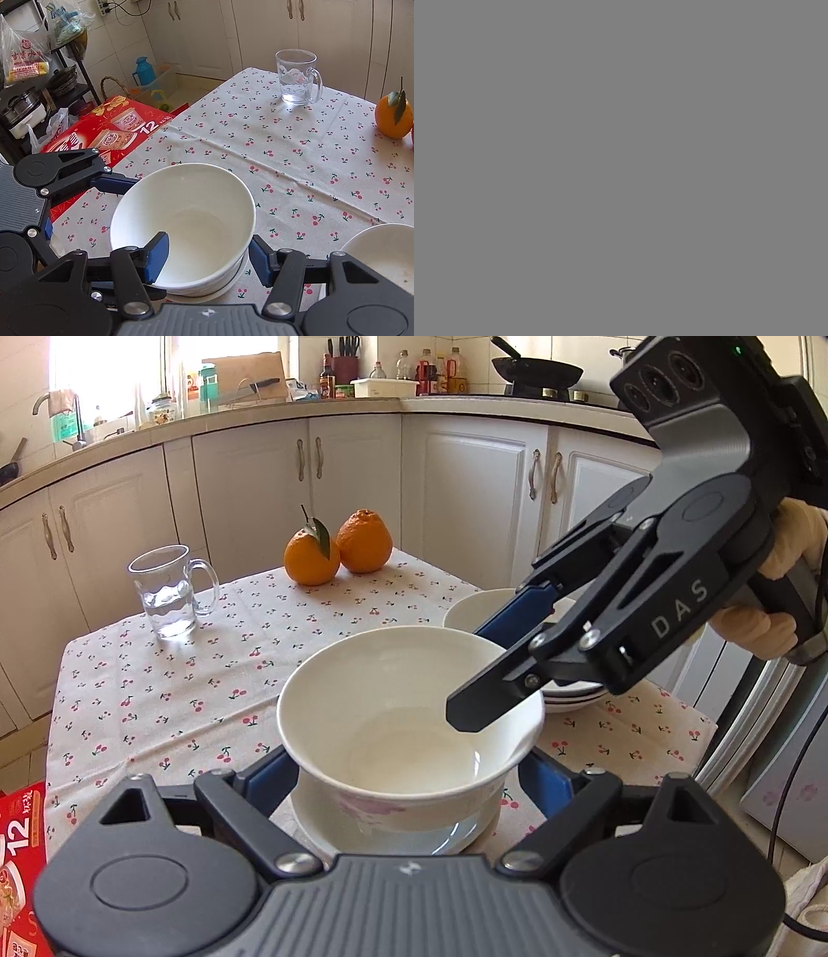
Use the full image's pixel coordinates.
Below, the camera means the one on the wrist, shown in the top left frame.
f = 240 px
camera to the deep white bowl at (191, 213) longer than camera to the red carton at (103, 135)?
nope
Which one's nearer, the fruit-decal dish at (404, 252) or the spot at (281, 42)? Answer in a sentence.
In the comparison between the fruit-decal dish at (404, 252) and the spot at (281, 42), the closer to the camera is the fruit-decal dish at (404, 252).
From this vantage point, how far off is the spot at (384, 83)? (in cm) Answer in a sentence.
Measured from the camera, the spot at (384, 83) is 84.4 cm away.
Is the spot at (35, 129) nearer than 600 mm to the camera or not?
nope
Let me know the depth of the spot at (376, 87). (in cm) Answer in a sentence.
The camera sees the spot at (376, 87) at a depth of 88.7 cm.
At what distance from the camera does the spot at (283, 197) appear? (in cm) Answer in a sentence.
The estimated depth of the spot at (283, 197) from the camera is 30.8 cm.
